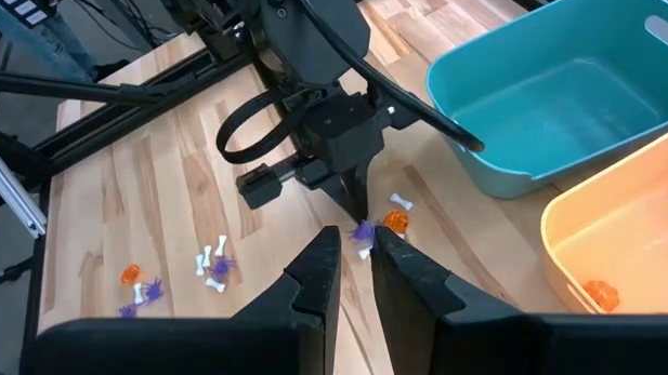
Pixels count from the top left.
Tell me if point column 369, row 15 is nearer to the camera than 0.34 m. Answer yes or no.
No.

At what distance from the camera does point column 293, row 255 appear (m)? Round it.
0.37

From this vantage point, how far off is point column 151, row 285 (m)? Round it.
0.41

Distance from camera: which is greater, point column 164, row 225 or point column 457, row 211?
point column 164, row 225

